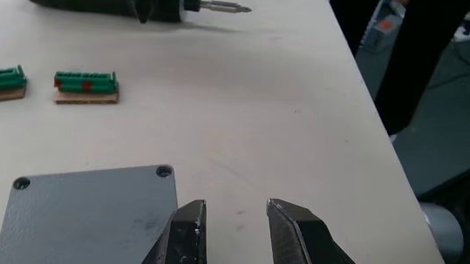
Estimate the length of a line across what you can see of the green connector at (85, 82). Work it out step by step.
Real span ≈ 4.8 cm
Endpoints: (54, 82), (117, 82)
Span in pixels = 117 - 54 = 63 px
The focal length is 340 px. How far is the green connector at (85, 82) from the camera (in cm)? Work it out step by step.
Depth = focal length · real span / span in pixels = 340 · 4.8 / 63 = 25.9 cm
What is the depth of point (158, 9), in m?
0.327
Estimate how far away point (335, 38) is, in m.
0.356
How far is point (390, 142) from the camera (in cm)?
26.7
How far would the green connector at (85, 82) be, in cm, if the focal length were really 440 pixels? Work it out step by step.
Depth = focal length · real span / span in pixels = 440 · 4.8 / 63 = 33.5 cm
